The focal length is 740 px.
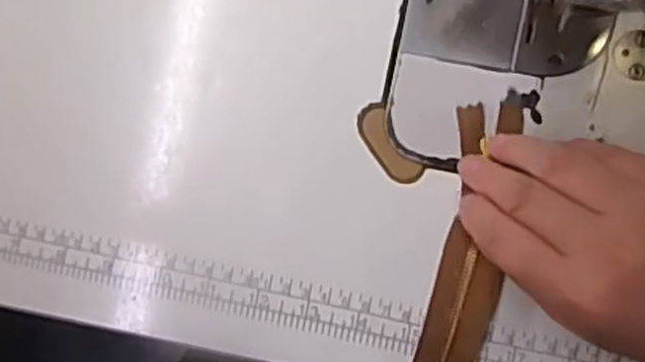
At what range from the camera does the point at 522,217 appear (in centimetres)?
31.7

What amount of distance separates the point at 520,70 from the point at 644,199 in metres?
0.107

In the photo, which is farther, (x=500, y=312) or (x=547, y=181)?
(x=500, y=312)

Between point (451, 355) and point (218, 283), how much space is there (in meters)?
0.118

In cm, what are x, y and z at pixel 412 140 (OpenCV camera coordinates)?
(4.4, -2.0, 37.4)

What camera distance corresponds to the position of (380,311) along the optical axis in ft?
1.186

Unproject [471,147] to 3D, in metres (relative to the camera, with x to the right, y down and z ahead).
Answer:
(0.073, -0.016, 0.369)

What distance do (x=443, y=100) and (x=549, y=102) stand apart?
52 mm

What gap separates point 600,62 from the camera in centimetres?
37.5

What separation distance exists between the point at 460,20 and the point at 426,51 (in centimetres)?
2.3

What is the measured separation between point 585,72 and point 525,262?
0.119m

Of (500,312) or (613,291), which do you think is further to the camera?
(500,312)

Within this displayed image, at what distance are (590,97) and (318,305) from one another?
6.59 inches

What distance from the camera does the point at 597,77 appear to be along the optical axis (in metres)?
0.374

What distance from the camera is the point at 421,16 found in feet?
1.250

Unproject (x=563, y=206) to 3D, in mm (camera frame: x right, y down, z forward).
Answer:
(98, 11, 308)

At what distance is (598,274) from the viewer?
29.0 centimetres

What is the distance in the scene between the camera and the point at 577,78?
1.230ft

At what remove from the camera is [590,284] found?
0.291 m

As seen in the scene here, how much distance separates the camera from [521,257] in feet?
1.013
